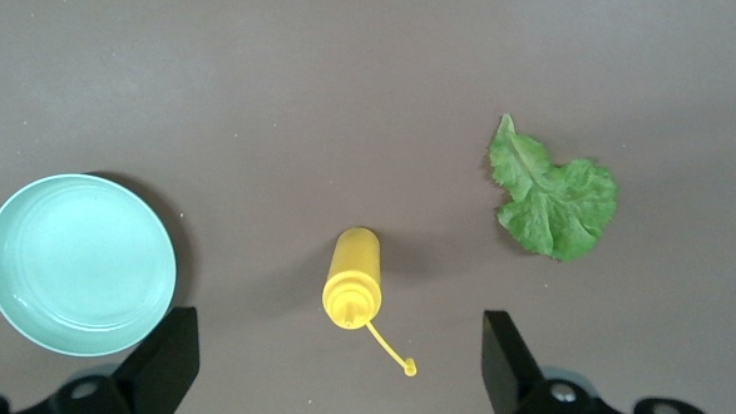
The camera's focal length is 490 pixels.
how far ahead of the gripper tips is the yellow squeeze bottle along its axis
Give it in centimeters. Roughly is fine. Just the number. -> 21
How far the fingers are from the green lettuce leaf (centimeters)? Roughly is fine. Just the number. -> 41
